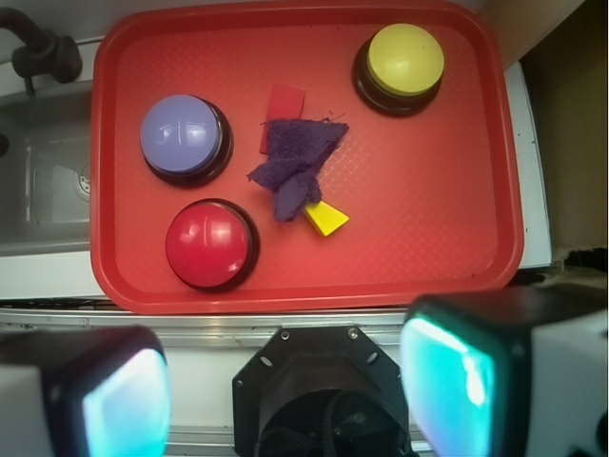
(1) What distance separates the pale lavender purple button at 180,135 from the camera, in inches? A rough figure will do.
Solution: It's about 11in away.
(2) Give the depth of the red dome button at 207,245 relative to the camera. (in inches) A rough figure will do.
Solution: The camera is 10in from the red dome button at 207,245.
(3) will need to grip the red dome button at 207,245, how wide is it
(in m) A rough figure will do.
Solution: Just about 0.08m.
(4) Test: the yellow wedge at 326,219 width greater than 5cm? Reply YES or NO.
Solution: NO.
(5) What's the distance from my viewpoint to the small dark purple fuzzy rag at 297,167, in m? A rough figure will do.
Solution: That's 0.25m.
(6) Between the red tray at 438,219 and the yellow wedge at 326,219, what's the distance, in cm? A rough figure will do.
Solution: It's about 12cm.
